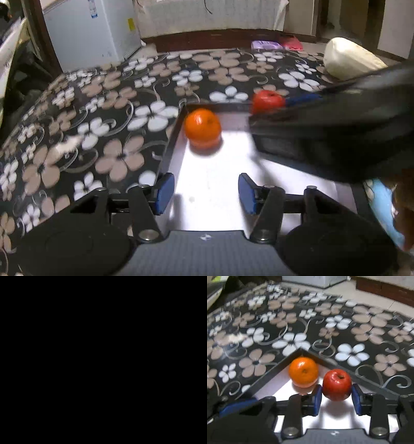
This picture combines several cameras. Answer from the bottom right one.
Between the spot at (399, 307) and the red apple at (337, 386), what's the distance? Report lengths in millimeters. roughly 1553 mm
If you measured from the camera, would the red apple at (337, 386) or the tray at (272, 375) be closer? the red apple
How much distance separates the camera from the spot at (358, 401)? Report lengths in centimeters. roughly 9.9 cm
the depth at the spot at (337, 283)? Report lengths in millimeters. roughly 1822 mm
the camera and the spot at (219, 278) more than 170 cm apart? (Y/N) N
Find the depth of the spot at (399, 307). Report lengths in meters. roughly 1.284 m
